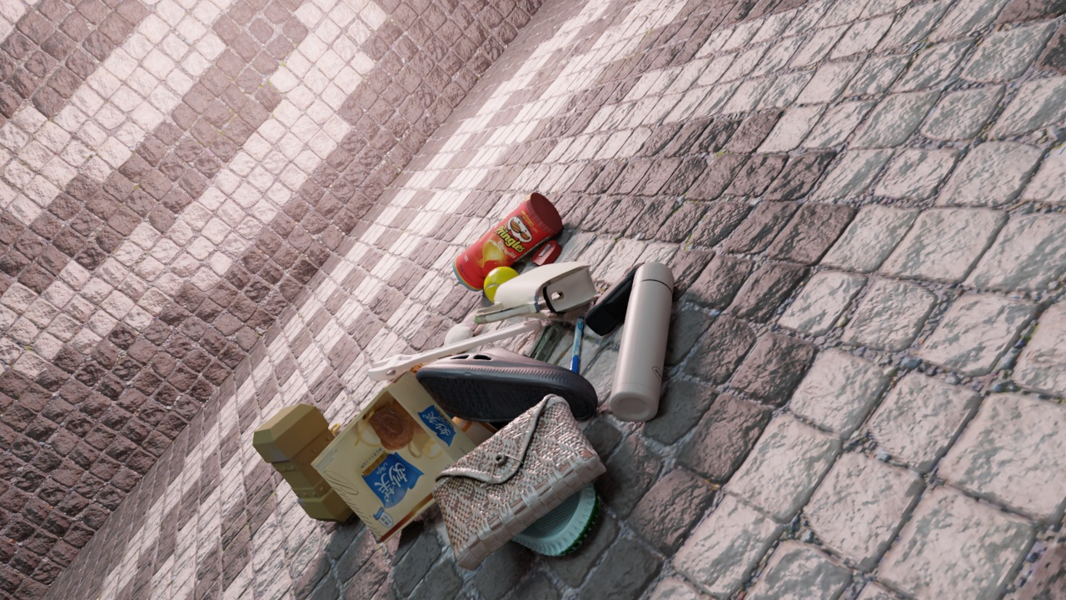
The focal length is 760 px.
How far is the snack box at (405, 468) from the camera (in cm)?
102.2
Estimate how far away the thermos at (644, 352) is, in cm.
89.9
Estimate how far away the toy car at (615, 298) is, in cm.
100.4
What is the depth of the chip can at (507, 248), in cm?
142.0
